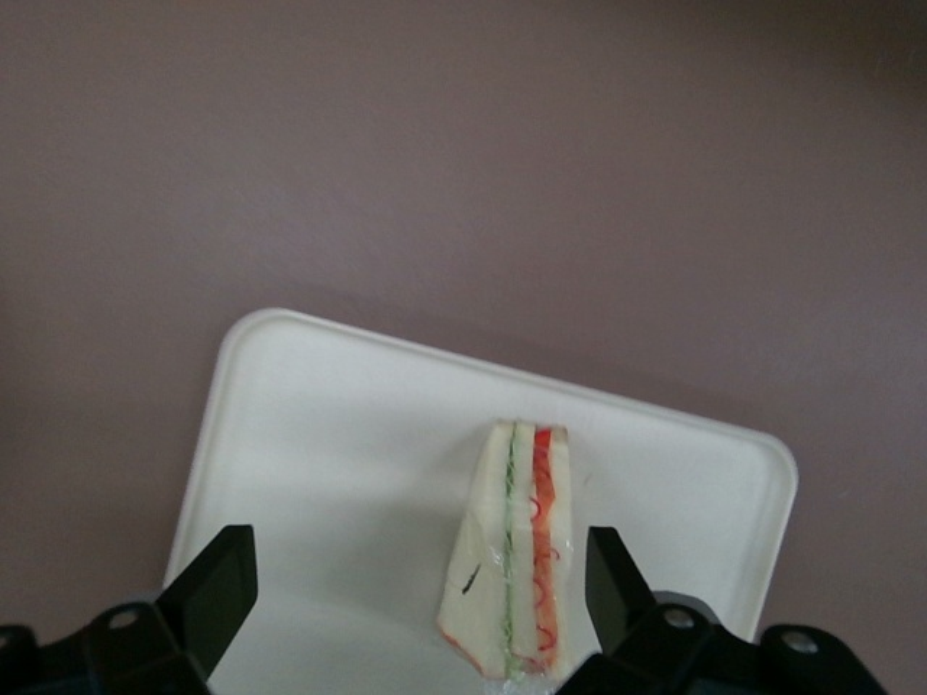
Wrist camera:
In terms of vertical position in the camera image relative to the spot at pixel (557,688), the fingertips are further up.
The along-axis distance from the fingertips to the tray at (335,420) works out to 7.3 inches.
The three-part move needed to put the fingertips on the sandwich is 1.5 inches right, 3.1 inches down and 4.7 inches forward.
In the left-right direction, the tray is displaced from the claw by 2.7 inches left.
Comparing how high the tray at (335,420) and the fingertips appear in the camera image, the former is higher.
